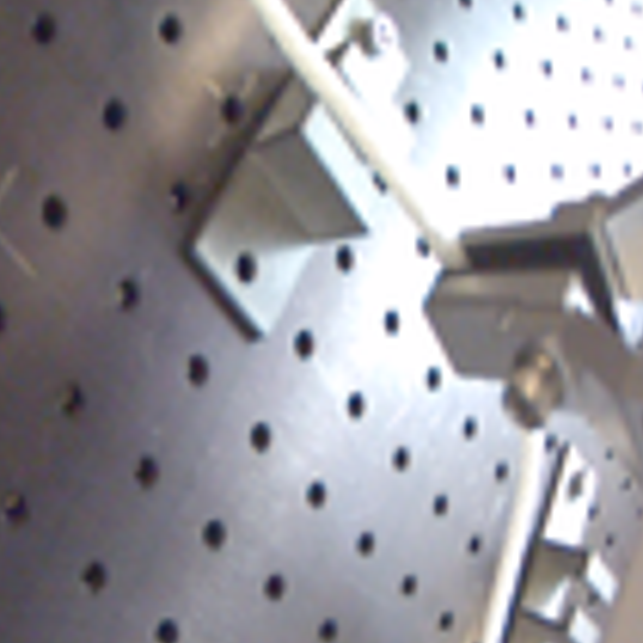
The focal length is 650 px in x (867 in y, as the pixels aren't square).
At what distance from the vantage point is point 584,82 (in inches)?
10.84

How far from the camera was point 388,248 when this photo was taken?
0.203 meters

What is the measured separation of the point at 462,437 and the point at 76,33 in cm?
16.1

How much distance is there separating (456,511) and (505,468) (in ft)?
0.104

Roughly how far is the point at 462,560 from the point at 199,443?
112 millimetres

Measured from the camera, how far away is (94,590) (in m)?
0.150

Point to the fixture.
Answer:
[284, 199]

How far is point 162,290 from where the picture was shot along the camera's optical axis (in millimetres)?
159

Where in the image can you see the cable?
(290, 27)

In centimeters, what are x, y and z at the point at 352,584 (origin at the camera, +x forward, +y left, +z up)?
(19.7, -1.0, -6.2)

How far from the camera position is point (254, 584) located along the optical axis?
0.578 ft

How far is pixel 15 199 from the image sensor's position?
0.137 m

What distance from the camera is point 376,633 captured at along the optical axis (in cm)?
20.4

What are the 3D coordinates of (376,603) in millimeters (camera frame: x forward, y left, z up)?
(203, -18, -69)

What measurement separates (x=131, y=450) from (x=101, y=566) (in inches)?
0.97

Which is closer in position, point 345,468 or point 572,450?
point 345,468

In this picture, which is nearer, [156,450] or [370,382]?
[156,450]

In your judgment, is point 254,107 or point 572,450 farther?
point 572,450

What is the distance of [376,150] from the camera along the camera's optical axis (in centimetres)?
13.3
